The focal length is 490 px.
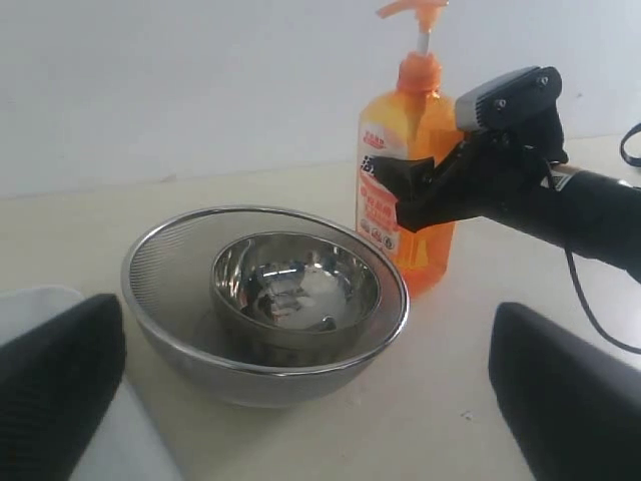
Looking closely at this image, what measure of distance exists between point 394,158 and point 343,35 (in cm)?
34.9

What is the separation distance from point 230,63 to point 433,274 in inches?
14.49

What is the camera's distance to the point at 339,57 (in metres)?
0.72

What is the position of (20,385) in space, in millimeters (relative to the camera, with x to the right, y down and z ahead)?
(-47, 27, 79)

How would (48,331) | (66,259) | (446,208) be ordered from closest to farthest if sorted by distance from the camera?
(48,331) < (446,208) < (66,259)

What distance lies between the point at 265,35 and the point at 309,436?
488mm

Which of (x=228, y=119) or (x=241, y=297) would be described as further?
(x=228, y=119)

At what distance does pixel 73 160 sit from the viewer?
0.58m

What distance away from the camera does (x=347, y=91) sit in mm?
760

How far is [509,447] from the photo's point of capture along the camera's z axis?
36.7 cm

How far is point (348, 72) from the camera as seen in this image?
2.439ft

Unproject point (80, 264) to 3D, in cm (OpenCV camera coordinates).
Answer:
(-22.5, 4.4, 47.1)

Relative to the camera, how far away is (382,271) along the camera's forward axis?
413 mm

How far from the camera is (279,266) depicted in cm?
43.2

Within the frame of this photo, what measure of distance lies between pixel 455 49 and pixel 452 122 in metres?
0.51

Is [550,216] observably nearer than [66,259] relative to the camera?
Yes

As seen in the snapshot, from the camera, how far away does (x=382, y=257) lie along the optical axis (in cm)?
42.4

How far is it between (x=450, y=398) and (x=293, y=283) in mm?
158

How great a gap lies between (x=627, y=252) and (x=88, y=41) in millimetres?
529

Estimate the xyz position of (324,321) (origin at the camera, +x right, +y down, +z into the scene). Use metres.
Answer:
(0.005, 0.085, 0.407)

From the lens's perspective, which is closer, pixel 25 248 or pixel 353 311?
pixel 353 311

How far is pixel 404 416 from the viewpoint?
0.38 m

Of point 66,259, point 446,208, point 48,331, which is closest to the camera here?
point 48,331
